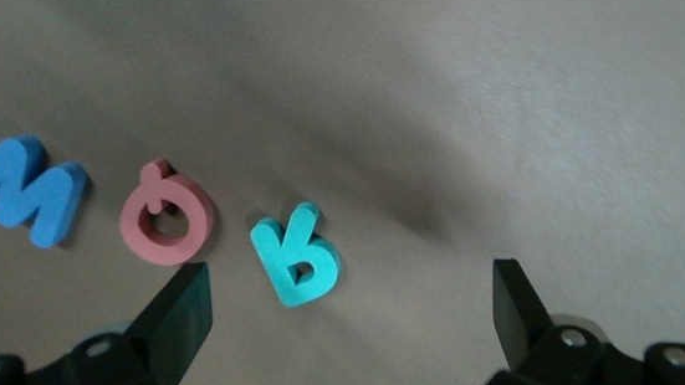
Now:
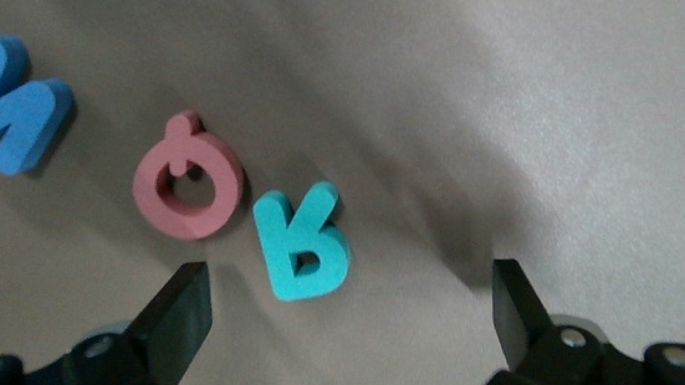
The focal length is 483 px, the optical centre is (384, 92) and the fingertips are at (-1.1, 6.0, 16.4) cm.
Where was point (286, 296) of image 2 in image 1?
[291, 302]
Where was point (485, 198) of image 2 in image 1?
[441, 188]
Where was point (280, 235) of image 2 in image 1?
[276, 253]
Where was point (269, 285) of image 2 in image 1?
[277, 296]
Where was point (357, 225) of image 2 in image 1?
[338, 231]
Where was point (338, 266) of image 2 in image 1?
[330, 269]
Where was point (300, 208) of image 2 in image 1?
[288, 227]
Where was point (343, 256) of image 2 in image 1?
[332, 260]
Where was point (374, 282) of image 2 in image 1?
[364, 277]
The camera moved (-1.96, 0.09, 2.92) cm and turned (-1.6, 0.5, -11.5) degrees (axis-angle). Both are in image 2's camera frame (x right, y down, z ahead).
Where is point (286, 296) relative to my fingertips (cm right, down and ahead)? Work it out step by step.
In image 1: (291, 302)
Lens distortion: small
Corrected for the turn = (291, 302) rotated by (1.6, -0.5, 11.5) degrees = (249, 264)
Disparity in x = 249 - 286 = -37 px
Pixels from centre = 249 - 384 = -135 px
Depth = (focal length * move right - pixels from centre * move ahead) / disparity = (483 * (-1.96) - (-135) * 2.92) / (-37) = (-946.68 - (-394.2)) / (-37) = -552.48 / (-37) = 14.9 cm
Right of the camera = (x - centre x) * depth / focal length = (286 - 384) * 14.9 / 483 = -3.0 cm
Down from the camera = (y - centre y) * depth / focal length = (296 - 92) * 14.9 / 483 = 6.3 cm
Offset = (right, down, depth) - fingertips = (-3.0, 6.3, 14.9) - (-1.1, 6.0, 16.4) = (-1.9, 0.3, -1.5) cm
Between the fingers? yes
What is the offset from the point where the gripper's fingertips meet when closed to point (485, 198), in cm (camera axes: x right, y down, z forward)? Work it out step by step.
In image 1: (441, 188)
Lens distortion: small
Corrected for the turn = (441, 188) rotated by (1.6, -0.5, 11.5) degrees = (418, 183)
Disparity in x = 418 - 485 = -67 px
Pixels from centre = 418 - 384 = 34 px
Depth = (focal length * move right - pixels from centre * move ahead) / disparity = (483 * (-1.96) - 34 * 2.92) / (-67) = (-946.68 - 99.28) / (-67) = -1045.96 / (-67) = 15.6 cm
Right of the camera = (x - centre x) * depth / focal length = (485 - 384) * 15.6 / 483 = 3.3 cm
Down from the camera = (y - centre y) * depth / focal length = (198 - 92) * 15.6 / 483 = 3.4 cm
Offset = (right, down, depth) - fingertips = (3.3, 3.4, 15.6) - (-1.1, 6.0, 16.4) = (4.4, -2.6, -0.8) cm
Between the fingers? no
